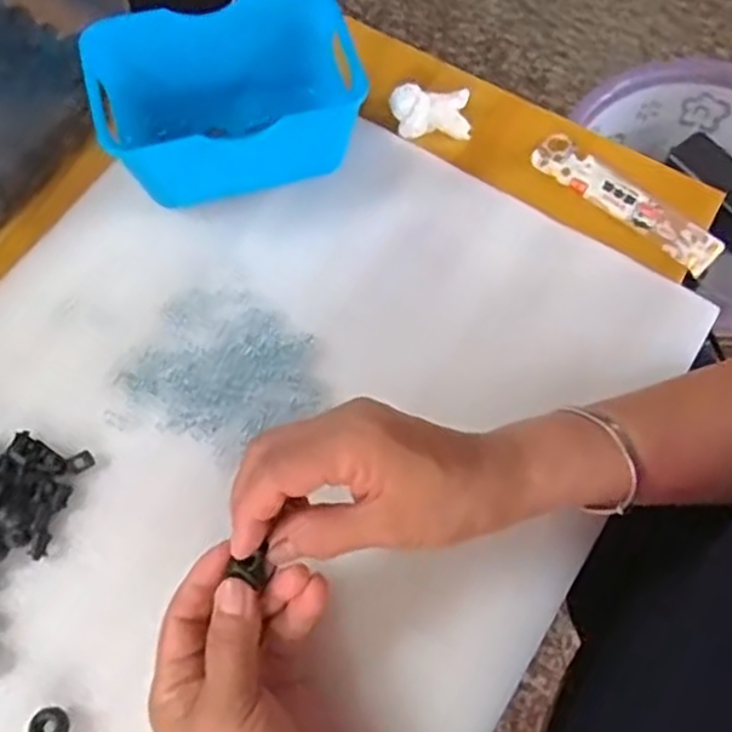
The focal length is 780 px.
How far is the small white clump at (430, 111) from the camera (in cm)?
52.0
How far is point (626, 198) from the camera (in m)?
0.499
